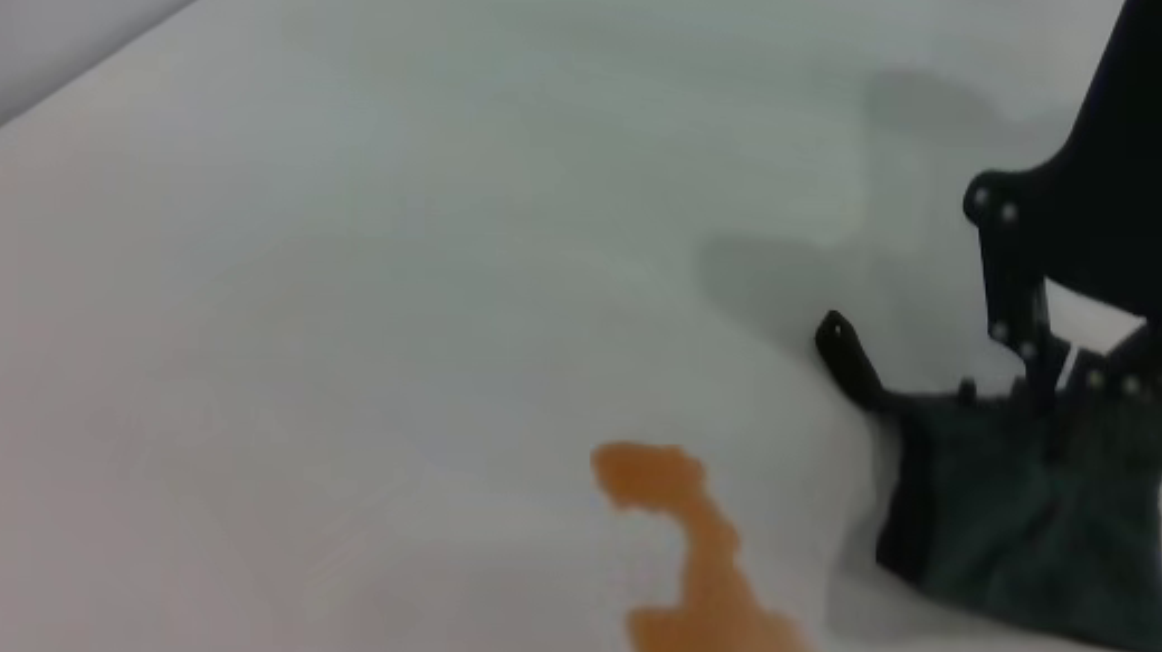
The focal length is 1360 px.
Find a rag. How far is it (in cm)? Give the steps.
Position in the image: (1051, 519)
Endpoints: (977, 611), (1030, 321)
Apparent span = sqrt((1030 - 977)^2 + (611 - 321)^2) = 295 px
Physical span: about 9.0 cm
Depth = focal length * physical span / apparent span = 1360 * 9.0 / 295 = 41.5 cm
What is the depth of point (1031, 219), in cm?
41.7
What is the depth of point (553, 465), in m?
0.437
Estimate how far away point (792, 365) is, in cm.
49.0
